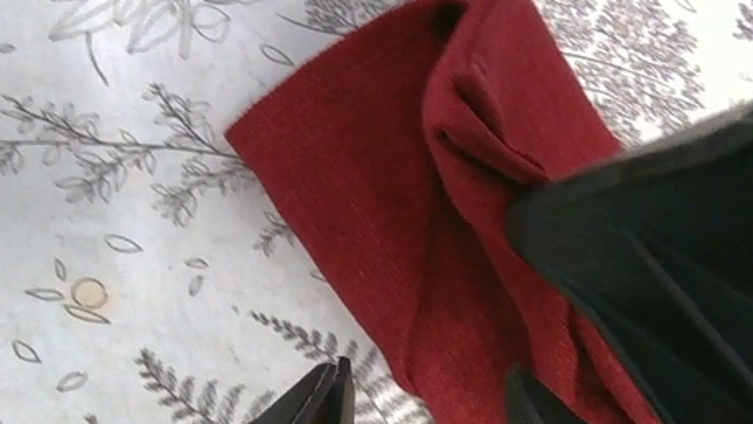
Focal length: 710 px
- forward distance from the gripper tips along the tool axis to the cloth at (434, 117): 4 centimeters
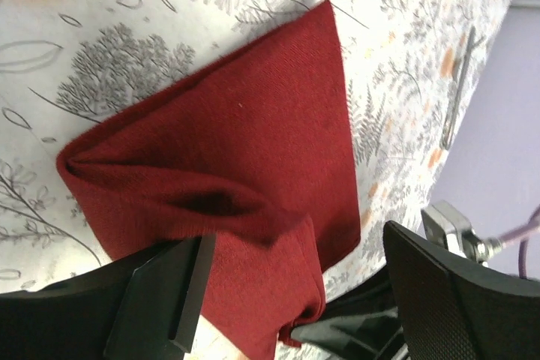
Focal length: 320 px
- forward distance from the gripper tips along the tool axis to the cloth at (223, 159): 4 centimeters
